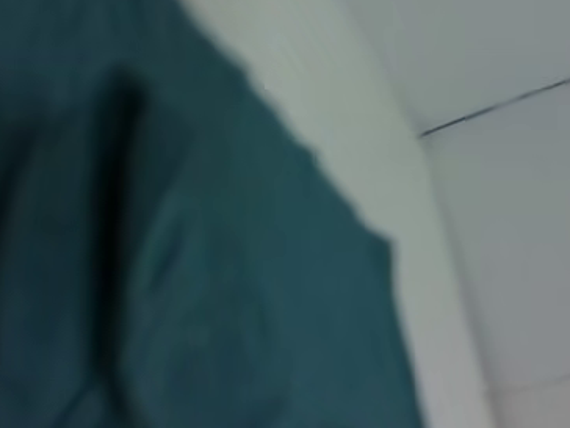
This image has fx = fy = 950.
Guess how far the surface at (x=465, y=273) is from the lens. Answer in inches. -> 44.7 inches.
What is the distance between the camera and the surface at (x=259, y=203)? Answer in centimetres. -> 55.5 centimetres.
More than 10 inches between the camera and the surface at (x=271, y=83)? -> Yes.
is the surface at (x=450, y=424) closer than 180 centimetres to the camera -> Yes.
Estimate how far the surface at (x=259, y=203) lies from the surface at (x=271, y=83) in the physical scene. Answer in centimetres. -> 15.2 centimetres.
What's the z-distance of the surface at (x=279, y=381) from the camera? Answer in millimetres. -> 487 millimetres.
